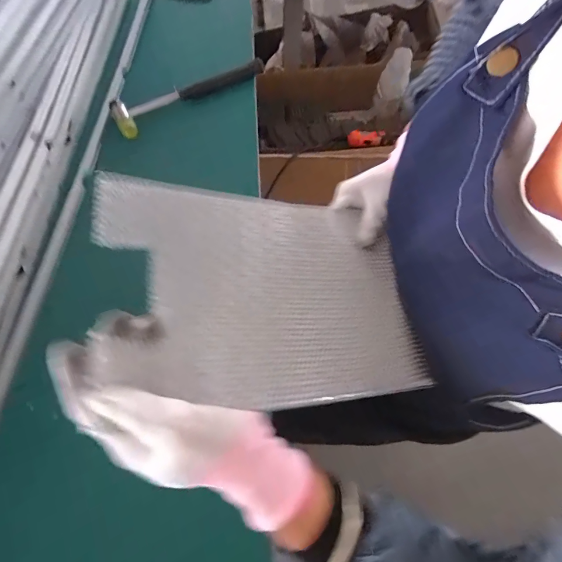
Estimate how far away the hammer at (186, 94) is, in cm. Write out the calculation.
Edge pixels: (110, 115), (262, 71)
True size across the line of sight ≈ 23.8 cm
Apparent size = √((262 - 110)² + (115 - 71)²) = 158 px
Focal length ≈ 340 px
Distance = focal length × true size / apparent size = 340 × 23.8 / 158 = 51.2 cm
